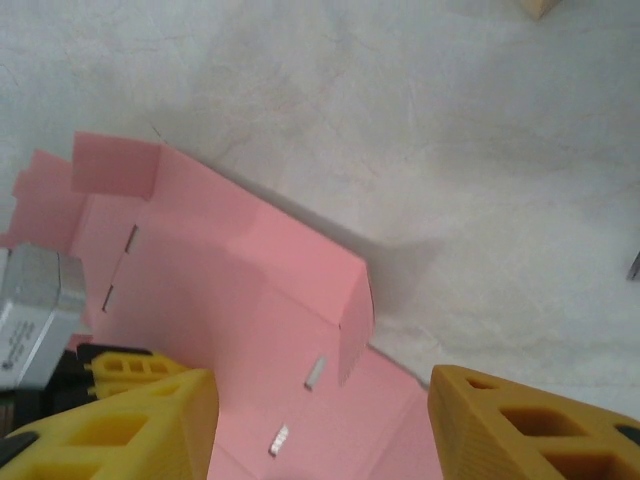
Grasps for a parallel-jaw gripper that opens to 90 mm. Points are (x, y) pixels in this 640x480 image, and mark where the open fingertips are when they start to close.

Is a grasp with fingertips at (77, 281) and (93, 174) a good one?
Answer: No

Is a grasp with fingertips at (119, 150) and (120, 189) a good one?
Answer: No

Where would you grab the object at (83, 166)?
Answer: [[116, 223], [125, 113]]

